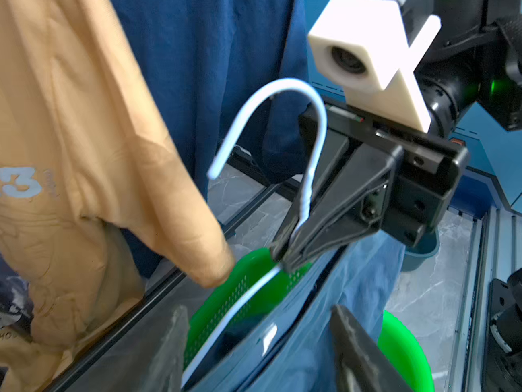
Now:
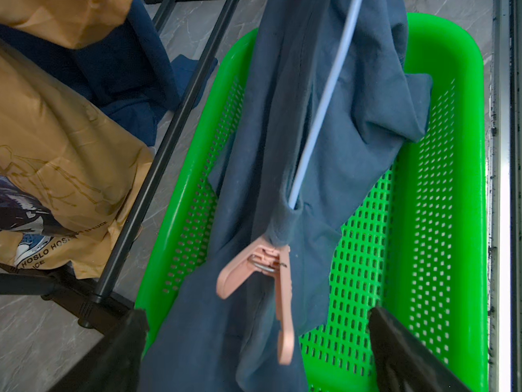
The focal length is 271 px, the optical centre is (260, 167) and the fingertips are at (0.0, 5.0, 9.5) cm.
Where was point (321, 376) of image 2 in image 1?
out of view
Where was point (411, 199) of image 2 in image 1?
out of view
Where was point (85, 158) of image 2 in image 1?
[98, 299]
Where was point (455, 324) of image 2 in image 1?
out of view
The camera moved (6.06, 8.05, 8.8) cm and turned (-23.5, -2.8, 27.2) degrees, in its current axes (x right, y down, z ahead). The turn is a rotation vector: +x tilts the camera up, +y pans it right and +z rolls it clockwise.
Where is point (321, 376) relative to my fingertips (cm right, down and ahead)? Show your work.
In image 1: out of view, so can't triangulate
Estimated depth ~ 25.9 cm
Right of the camera ~ 5.9 cm
Down from the camera ~ 18.8 cm
From the fingertips = (right, down, depth) - fingertips = (5.9, 18.8, 25.9) - (0.0, 5.0, 9.5) = (5.9, 13.8, 16.4) cm
Is that point where the fingertips would close? no
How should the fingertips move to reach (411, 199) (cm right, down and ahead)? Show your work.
In image 1: out of view, so can't triangulate
Estimated depth ~ 28.9 cm
Right of the camera ~ 16.1 cm
Down from the camera ~ 3.2 cm
From the fingertips = (right, down, depth) - fingertips = (16.1, 3.2, 28.9) - (0.0, 5.0, 9.5) = (16.1, -1.8, 19.4) cm
Is that point where the fingertips would close? no
